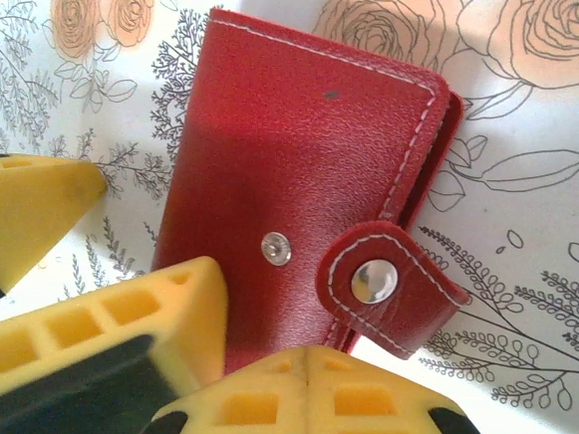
Q: Which is nearer to the camera, would you say: the spot at (125, 209) or the spot at (308, 366)?
[A] the spot at (125, 209)
[B] the spot at (308, 366)
A: B
Q: What distance is the spot at (4, 130) from the camera at?
[A] 0.066 meters
[B] 0.228 meters
[C] 0.421 meters
[D] 0.123 meters
A: B
Q: Need the closer of the spot at (88, 115) and the spot at (574, 407) to the camera.
[A] the spot at (88, 115)
[B] the spot at (574, 407)
A: B
